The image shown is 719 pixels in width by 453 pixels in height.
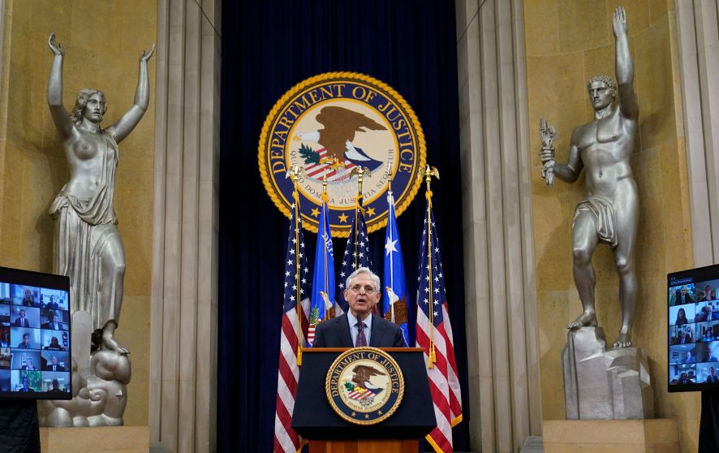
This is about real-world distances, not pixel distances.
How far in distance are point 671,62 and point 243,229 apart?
4.63 m

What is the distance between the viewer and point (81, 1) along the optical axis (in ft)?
28.6

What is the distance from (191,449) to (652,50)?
5665 millimetres

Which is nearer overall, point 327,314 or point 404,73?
point 327,314

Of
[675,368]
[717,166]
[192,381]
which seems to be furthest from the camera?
[192,381]

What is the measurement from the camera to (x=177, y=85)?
30.1 feet

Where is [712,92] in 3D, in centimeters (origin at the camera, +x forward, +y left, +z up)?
(747, -292, 110)

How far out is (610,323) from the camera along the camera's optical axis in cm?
831

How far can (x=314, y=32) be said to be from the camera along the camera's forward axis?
10.3 meters

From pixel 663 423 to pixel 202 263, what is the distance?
4620mm

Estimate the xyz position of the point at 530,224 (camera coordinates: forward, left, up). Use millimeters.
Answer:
(8805, -1663, 20)

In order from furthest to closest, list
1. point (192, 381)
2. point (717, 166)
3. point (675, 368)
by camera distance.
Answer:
1. point (192, 381)
2. point (717, 166)
3. point (675, 368)

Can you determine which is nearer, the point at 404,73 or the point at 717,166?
the point at 717,166

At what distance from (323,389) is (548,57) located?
566cm

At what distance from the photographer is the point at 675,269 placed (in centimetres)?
763

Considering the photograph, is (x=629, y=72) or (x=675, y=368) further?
(x=629, y=72)

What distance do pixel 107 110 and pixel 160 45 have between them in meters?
0.89

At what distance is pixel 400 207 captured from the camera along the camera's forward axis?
960 cm

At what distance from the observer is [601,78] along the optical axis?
7829 millimetres

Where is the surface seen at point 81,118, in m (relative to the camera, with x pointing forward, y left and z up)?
(7.59, 2.33, 0.90)

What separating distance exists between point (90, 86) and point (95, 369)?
2.91 metres

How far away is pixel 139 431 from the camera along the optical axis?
276 inches

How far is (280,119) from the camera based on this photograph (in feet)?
32.3
